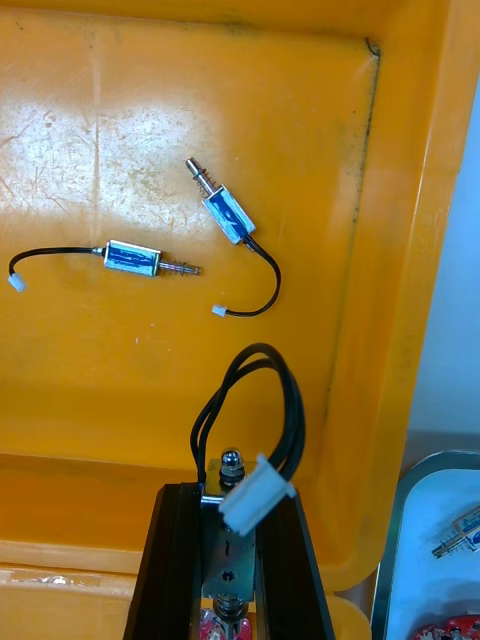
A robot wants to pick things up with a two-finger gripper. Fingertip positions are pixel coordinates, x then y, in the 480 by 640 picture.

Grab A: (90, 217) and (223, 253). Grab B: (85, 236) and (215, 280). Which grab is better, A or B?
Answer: B

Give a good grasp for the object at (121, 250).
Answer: [[149, 292], [160, 230]]

